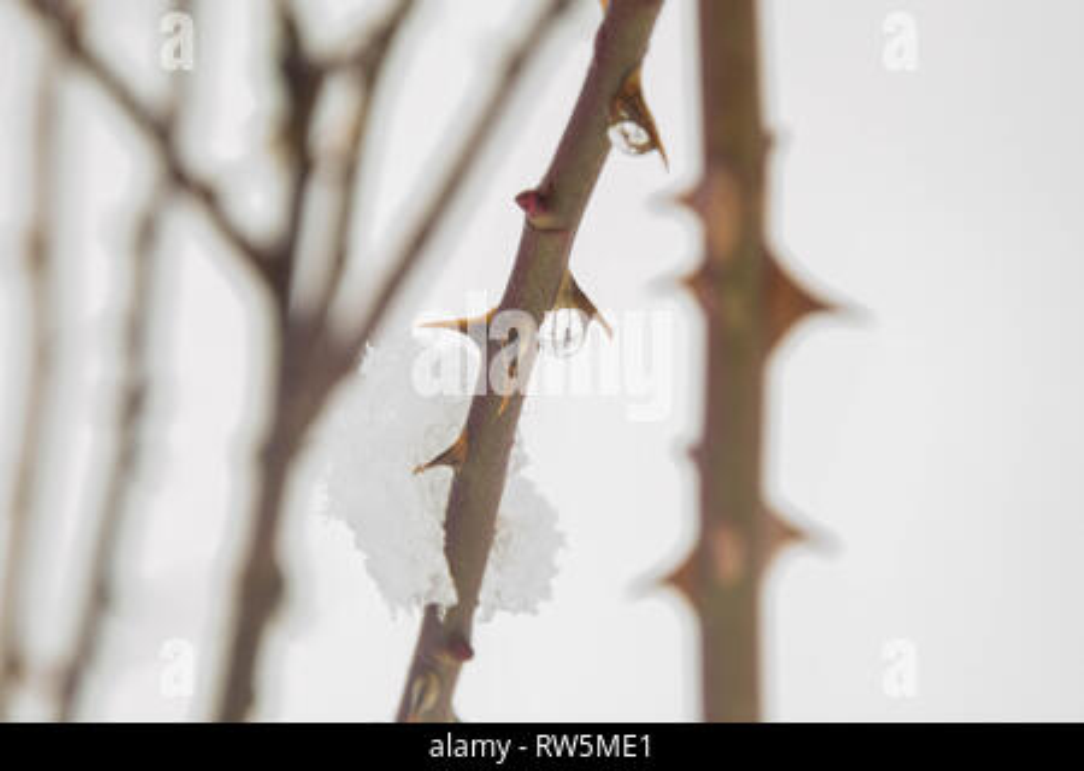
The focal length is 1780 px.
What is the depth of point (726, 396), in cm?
14.6
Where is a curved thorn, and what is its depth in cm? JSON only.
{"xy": [463, 324], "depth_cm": 20.1}
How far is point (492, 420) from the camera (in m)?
0.183
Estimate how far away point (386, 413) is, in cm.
21.1
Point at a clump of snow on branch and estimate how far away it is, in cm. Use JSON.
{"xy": [417, 502], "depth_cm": 20.4}
